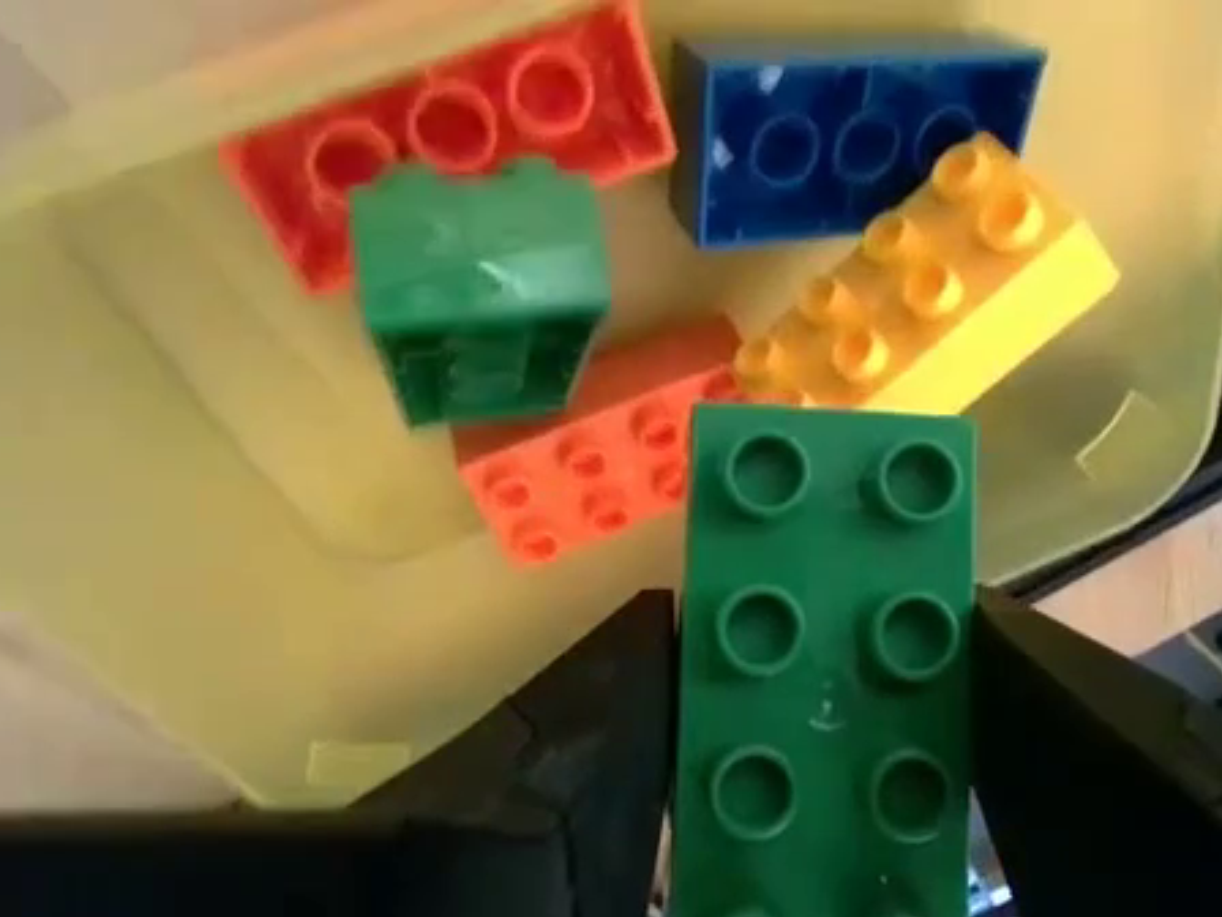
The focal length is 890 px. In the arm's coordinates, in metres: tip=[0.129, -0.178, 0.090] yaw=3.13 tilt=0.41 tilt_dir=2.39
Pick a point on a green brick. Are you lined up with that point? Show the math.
Green brick: pixel (819, 809)
Going straight down, the gripper lands at: (803, 642)
Gap right in the picture ≈ -0.006 m
Gap up in the picture ≈ -0.002 m
Picture right, in the arm's axes = (cos(yaw), sin(yaw)) = (cos(3.13), sin(3.13)) = (-1.000, 0.012)
Picture up, in the arm's axes = (-sin(yaw), cos(yaw)) = (-0.012, -1.000)
Move = gap right * picture right + gap up * picture up = -0.006 * (-1.000, 0.012) + (-0.002) * (-0.012, -1.000) = (0.006, 0.002) m
New position = tip + move = (0.129, -0.178) + (0.006, 0.002) = (0.135, -0.176) m
Distance to move = sqrt(0.006^2 + 0.002^2) = 0.006 m
Lined up (within 0.02 m)? 0.006 < 0.02, so yes
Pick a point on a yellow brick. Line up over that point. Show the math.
Yellow brick: pixel (977, 268)
Going straight down, the gripper lands at: (803, 642)
Gap right in the picture ≈ 0.052 m
Gap up in the picture ≈ 0.022 m
Picture right, in the arm's axes = (cos(yaw), sin(yaw)) = (cos(3.13), sin(3.13)) = (-1.000, 0.012)
Picture up, in the arm's axes = (-sin(yaw), cos(yaw)) = (-0.012, -1.000)
Move = gap right * picture right + gap up * picture up = 0.052 * (-1.000, 0.012) + 0.022 * (-0.012, -1.000) = (-0.052, -0.021) m
New position = tip + move = (0.129, -0.178) + (-0.052, -0.021) = (0.077, -0.199) m
Distance to move = sqrt((-0.052)^2 + (-0.021)^2) = 0.056 m
Lined up before moving (within 0.02 m)? 0.056 >= 0.02, so no
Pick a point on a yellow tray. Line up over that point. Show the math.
Yellow tray: pixel (135, 446)
Going straight down, the gripper lands at: (803, 642)
Gap right in the picture ≈ -0.099 m
Gap up in the picture ≈ -0.015 m (as if seen from straight overhead; perspective puts the point's pixel above the landing spot)
Picture right, in the arm's axes = (cos(yaw), sin(yaw)) = (cos(3.13), sin(3.13)) = (-1.000, 0.012)
Picture up, in the arm's axes = (-sin(yaw), cos(yaw)) = (-0.012, -1.000)
Move = gap right * picture right + gap up * picture up = -0.099 * (-1.000, 0.012) + (-0.015) * (-0.012, -1.000) = (0.099, 0.014) m
New position = tip + move = (0.129, -0.178) + (0.099, 0.014) = (0.228, -0.164) m
Distance to move = sqrt(0.099^2 + 0.014^2) = 0.100 m
Lined up before moving (within 0.02 m)? 0.100 >= 0.02, so no
